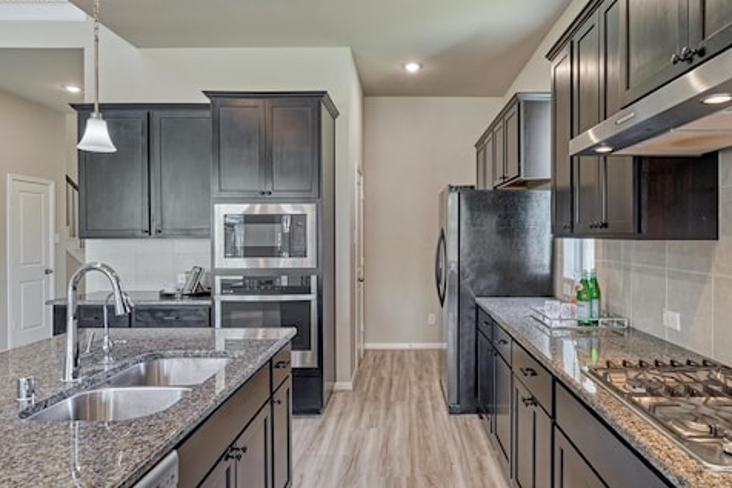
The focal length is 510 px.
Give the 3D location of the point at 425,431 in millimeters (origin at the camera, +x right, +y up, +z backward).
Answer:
(434, -1349, -3630)

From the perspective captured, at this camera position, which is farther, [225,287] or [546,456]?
[225,287]

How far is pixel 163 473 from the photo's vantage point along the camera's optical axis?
123 cm

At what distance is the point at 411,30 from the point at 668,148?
9.30 feet

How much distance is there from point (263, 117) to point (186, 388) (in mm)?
2671

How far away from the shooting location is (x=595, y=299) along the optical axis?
8.47ft

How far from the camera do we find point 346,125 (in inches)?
182

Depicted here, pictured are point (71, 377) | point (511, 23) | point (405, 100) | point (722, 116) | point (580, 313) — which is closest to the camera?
point (722, 116)

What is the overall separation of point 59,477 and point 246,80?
4121 mm

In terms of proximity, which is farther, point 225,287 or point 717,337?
point 225,287

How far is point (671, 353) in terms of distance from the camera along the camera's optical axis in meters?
1.97

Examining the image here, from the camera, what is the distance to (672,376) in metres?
1.59

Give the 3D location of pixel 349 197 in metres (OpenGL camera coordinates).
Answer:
(-0.13, 0.42, -4.64)

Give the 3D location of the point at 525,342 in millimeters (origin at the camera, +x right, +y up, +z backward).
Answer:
(745, -458, -2303)

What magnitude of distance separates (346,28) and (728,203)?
3.21m

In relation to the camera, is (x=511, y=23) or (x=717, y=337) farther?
(x=511, y=23)

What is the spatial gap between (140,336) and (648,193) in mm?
2330

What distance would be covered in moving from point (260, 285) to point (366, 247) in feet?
7.38

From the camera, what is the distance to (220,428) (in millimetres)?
1653

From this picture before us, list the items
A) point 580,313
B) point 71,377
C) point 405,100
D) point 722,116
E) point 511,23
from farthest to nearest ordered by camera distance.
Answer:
point 405,100, point 511,23, point 580,313, point 71,377, point 722,116

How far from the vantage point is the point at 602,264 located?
2.92 metres

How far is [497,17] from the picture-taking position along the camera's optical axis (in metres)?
3.74

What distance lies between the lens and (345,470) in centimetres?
308
